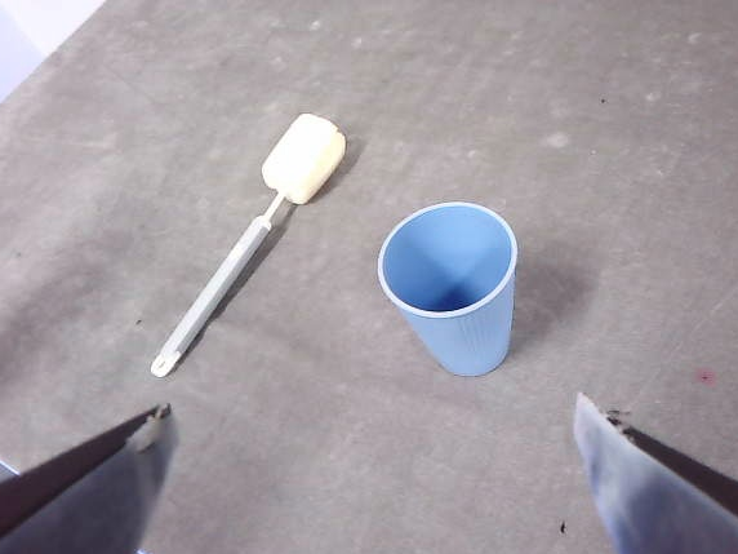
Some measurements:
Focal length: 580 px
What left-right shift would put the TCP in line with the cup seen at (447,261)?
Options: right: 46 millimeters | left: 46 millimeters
right: 46 millimeters
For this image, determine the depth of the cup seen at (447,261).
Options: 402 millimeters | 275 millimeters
402 millimeters
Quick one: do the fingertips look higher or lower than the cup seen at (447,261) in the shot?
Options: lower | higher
lower
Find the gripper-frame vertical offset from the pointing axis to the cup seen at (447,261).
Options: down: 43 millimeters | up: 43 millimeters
down: 43 millimeters
